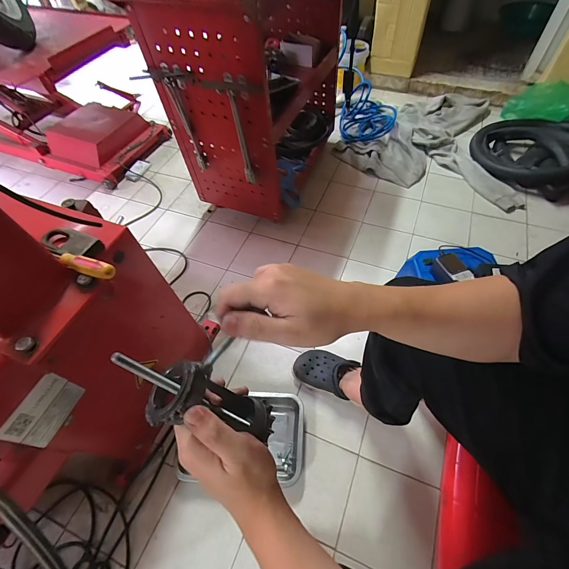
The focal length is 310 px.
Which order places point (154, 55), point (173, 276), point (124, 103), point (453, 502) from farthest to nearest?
point (124, 103)
point (173, 276)
point (154, 55)
point (453, 502)

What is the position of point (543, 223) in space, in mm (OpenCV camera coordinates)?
(1028, -243, 1176)

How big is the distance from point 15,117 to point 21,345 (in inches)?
81.22

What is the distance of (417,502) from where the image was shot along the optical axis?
721mm

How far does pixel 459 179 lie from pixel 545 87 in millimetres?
742

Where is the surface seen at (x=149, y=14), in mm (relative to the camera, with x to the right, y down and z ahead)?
(-325, -655, 756)

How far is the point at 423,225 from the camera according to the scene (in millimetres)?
1216

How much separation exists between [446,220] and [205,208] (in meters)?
1.01

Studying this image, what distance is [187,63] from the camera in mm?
844

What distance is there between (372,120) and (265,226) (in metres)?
0.90

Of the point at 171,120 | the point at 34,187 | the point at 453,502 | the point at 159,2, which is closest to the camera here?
the point at 453,502

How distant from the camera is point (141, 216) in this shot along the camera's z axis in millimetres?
1339

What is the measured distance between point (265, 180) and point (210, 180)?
248 mm

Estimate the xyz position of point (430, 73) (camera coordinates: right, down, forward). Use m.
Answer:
(0.901, -1.302, 1.856)

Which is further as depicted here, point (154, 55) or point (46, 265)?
point (154, 55)

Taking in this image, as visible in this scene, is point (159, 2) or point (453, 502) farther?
point (159, 2)

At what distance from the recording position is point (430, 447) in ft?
2.55

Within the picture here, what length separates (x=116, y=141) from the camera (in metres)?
1.53

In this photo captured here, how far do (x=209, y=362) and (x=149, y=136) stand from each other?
1.73m

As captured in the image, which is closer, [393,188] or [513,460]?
[513,460]

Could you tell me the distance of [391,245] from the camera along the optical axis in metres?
1.18

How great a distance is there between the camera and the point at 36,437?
504mm

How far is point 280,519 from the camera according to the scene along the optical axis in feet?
0.80
